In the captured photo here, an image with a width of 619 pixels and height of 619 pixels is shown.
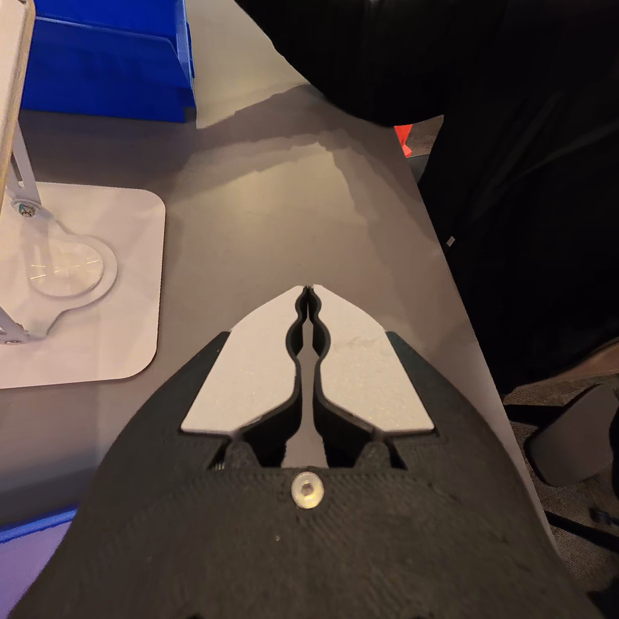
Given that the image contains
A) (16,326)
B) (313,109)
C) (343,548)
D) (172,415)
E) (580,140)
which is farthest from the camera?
(313,109)

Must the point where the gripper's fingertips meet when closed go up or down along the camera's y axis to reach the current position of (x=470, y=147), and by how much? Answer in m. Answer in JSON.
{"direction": "up", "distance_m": 0.201}

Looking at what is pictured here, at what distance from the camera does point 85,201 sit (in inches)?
11.80

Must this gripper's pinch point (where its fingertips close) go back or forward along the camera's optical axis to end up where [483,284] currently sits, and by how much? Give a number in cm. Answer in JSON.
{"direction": "forward", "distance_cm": 22.3}

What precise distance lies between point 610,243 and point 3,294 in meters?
0.59

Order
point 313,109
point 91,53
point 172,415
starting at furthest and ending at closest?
point 313,109, point 91,53, point 172,415

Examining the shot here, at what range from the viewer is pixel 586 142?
246mm

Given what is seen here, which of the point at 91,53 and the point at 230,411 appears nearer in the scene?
the point at 230,411

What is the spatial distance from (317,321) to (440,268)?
0.36m

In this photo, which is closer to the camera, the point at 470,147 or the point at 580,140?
the point at 580,140

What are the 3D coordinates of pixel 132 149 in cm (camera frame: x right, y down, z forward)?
(-23.1, -20.9, 33.8)

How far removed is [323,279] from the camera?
344 millimetres

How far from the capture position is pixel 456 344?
1.180ft

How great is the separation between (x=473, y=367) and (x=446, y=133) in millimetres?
335

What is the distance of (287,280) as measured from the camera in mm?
331

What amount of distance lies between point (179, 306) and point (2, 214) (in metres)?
0.20

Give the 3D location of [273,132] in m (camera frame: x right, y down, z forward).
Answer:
(-0.057, -0.277, 0.405)

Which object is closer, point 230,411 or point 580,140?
point 230,411

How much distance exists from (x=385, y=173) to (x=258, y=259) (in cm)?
27.1

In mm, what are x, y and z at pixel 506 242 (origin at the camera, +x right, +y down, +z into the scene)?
(245, -83, 323)

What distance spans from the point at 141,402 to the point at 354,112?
545mm

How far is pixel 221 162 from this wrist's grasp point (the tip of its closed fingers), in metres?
0.32

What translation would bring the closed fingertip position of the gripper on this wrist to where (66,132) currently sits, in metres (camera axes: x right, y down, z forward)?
(-0.304, -0.211, 0.182)

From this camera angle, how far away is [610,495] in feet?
4.01

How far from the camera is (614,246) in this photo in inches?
9.78

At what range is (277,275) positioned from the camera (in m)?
0.33

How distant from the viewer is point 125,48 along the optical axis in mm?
275
